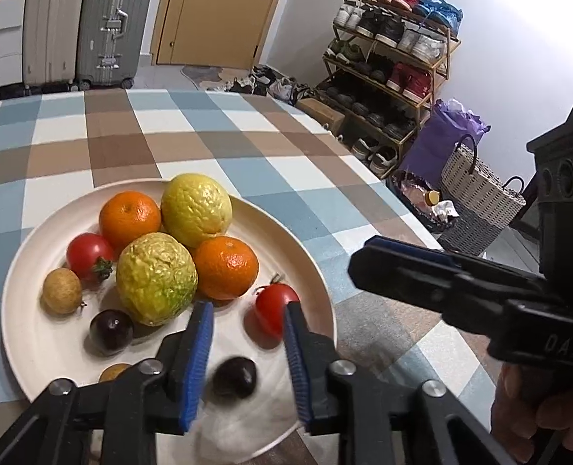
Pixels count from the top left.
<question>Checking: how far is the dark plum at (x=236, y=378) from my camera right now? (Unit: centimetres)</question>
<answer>14.2cm</answer>
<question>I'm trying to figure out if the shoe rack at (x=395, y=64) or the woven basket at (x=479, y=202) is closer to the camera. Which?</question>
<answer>the woven basket</answer>
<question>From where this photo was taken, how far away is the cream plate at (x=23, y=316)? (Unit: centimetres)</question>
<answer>11.4cm</answer>
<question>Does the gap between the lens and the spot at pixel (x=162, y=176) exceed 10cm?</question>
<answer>yes</answer>
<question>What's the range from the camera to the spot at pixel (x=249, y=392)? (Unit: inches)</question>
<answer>5.7in</answer>
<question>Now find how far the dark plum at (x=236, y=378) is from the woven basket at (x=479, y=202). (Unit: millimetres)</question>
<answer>1065mm</answer>
